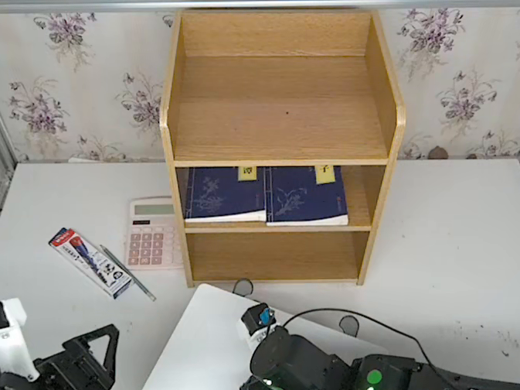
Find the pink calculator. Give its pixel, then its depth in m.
(154, 241), 1.076 m
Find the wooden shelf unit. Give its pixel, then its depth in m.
(283, 131), 0.825 m
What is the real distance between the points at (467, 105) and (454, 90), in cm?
5.3
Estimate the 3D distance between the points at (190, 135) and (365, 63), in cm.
32.6
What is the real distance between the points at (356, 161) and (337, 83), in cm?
16.9
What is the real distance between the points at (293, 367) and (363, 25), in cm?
57.6
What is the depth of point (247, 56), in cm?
93.6
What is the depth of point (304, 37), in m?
0.917
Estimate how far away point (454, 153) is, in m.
1.261
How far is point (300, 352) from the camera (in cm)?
57.0
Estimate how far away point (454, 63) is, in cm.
110.5
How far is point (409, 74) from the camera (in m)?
1.127
